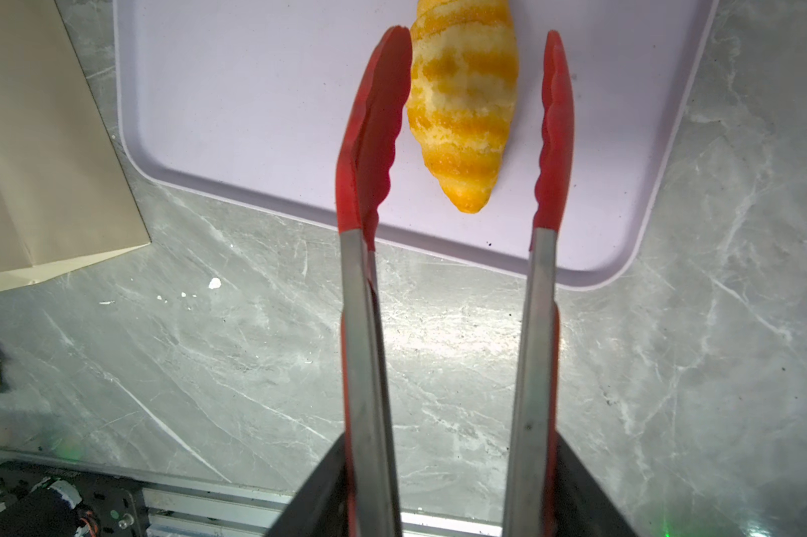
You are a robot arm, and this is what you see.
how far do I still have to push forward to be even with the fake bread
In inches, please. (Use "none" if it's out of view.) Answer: 5.0 inches
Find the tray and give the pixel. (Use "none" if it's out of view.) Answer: [256, 95]
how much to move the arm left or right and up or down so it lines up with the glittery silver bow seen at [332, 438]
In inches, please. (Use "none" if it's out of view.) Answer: none
